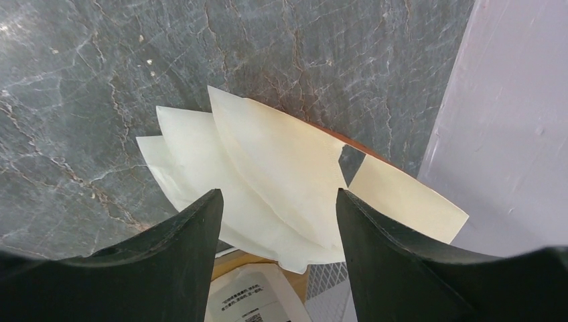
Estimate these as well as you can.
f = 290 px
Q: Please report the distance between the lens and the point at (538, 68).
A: Roughly 247 millimeters
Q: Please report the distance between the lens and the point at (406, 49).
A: Roughly 262 millimeters
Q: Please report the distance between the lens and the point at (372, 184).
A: Roughly 240 millimeters
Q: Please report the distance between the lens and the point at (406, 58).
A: Roughly 267 millimeters
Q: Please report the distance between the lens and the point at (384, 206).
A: Roughly 219 millimeters
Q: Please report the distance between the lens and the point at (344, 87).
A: Roughly 252 millimeters
